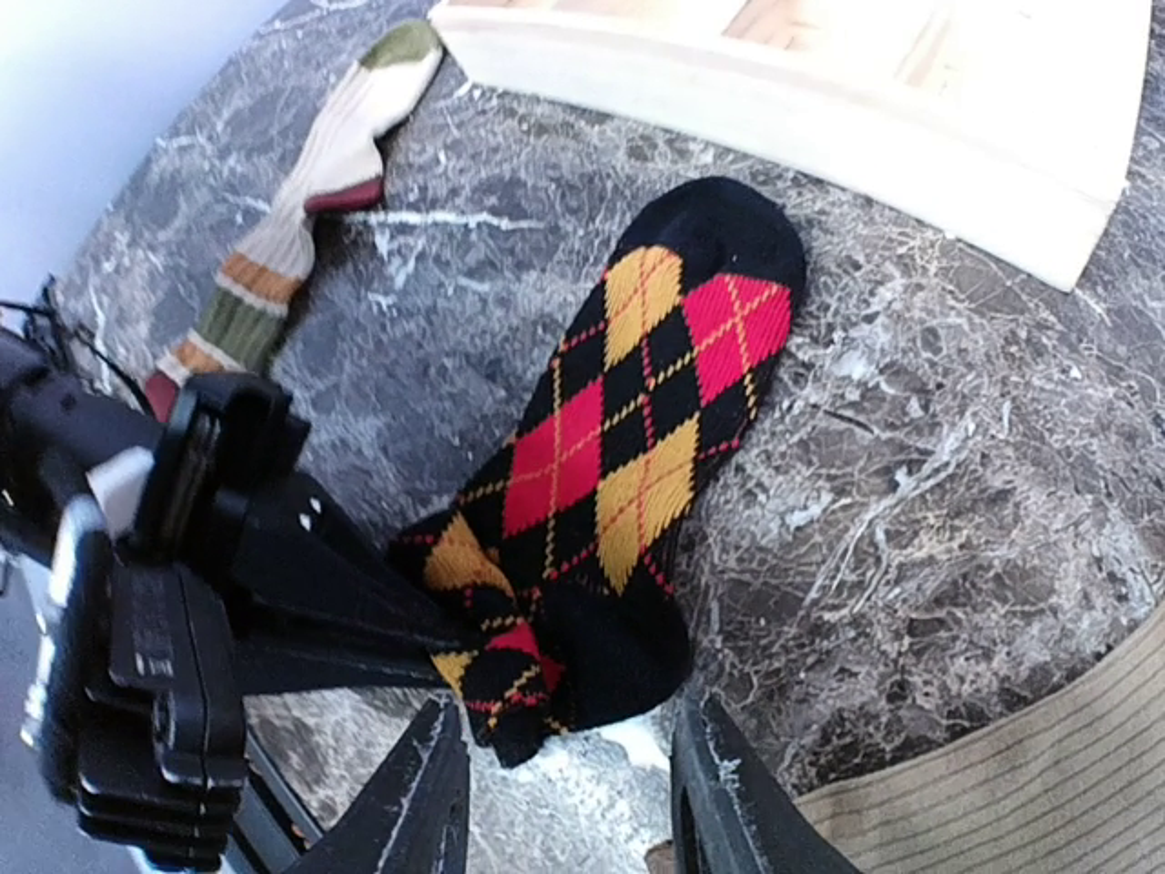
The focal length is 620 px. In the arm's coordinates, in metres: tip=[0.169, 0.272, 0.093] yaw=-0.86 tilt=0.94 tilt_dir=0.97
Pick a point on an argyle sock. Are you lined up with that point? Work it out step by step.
Argyle sock: at (548, 554)
Going straight down, the gripper lands at: (664, 734)
Offset right in the image ~ -0.034 m
Offset up in the image ~ 0.057 m
Image right, in the arm's axes = (cos(yaw), sin(yaw)) = (cos(-0.86), sin(-0.86)) = (0.652, -0.758)
Image up, in the arm's axes = (-sin(yaw), cos(yaw)) = (0.758, 0.652)
Move = offset right * image right + offset up * image up = -0.034 * (0.652, -0.758) + 0.057 * (0.758, 0.652) = (0.021, 0.063) m
Target = tip + move = (0.169, 0.272) + (0.021, 0.063) = (0.190, 0.335) m
Length of the move = sqrt(0.021**2 + 0.063**2) = 0.066 m
Lined up (within 0.02 m)? 0.066 >= 0.02, so no
